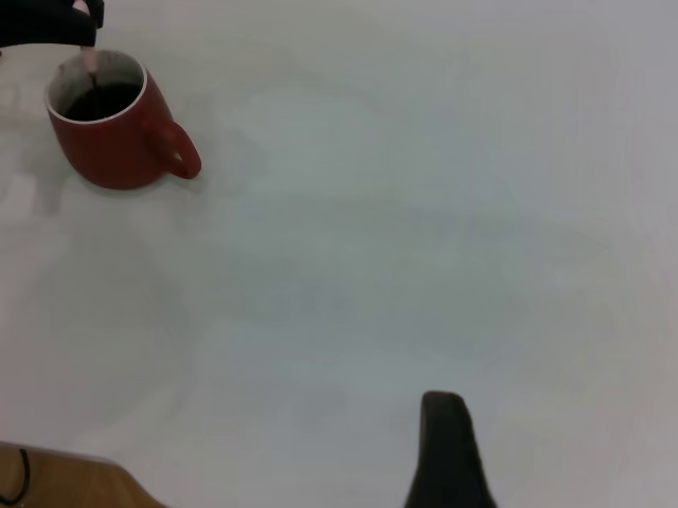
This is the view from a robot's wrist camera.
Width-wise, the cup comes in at 9.6 centimetres.
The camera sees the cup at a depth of 52.7 centimetres.
